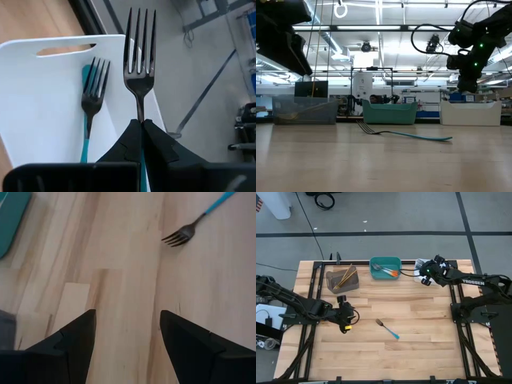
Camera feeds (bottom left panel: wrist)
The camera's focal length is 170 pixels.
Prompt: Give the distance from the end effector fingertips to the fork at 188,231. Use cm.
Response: My estimate: 18.5 cm.

